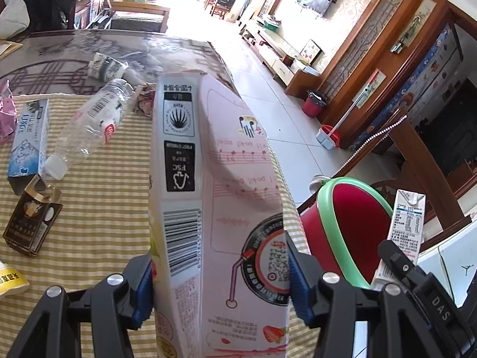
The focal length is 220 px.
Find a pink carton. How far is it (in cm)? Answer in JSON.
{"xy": [225, 205], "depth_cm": 8.7}
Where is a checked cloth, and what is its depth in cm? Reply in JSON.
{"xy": [109, 205], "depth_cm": 24.3}
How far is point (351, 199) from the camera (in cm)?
41.4
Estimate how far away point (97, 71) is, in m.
0.344
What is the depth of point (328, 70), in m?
2.185
